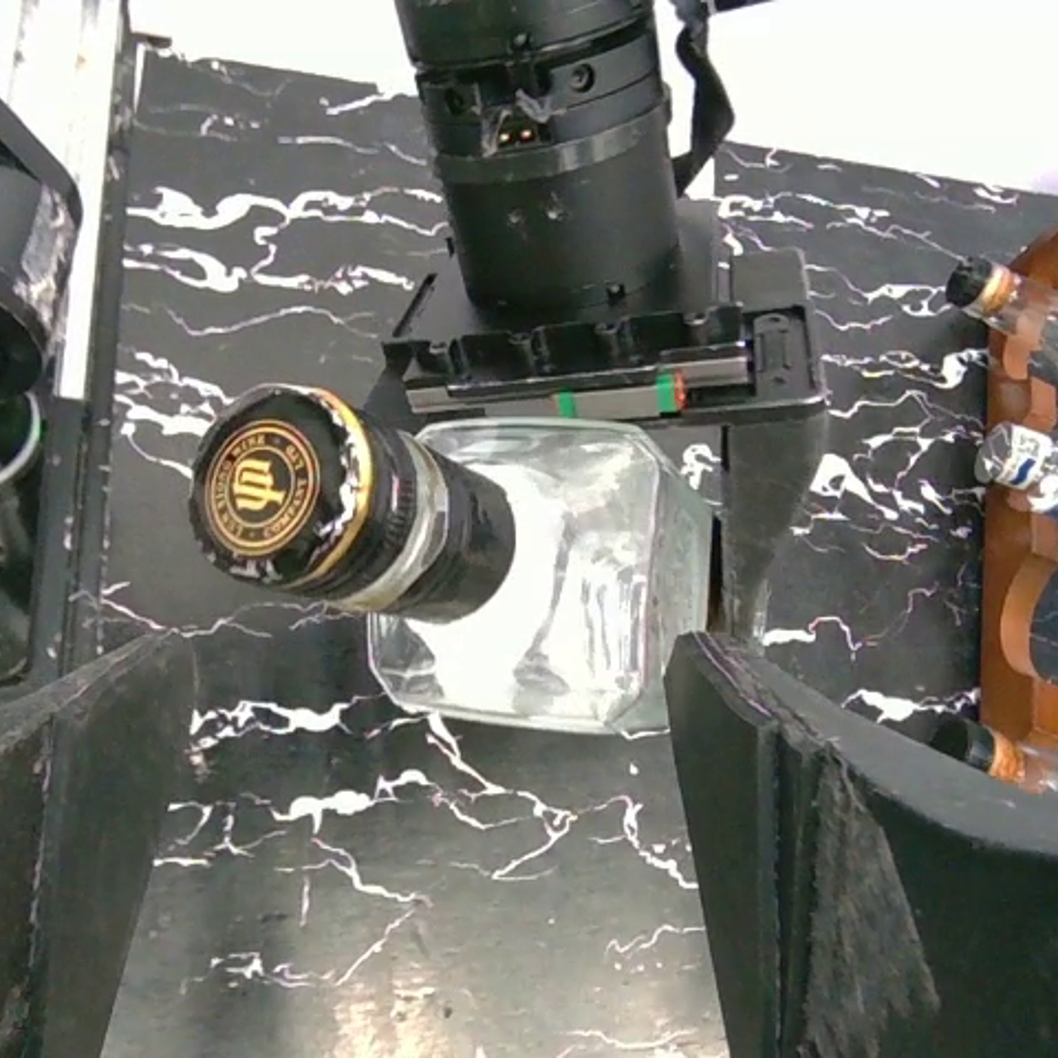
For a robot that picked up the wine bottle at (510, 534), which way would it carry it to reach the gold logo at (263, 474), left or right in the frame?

Left

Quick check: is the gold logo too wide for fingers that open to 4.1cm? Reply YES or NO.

NO

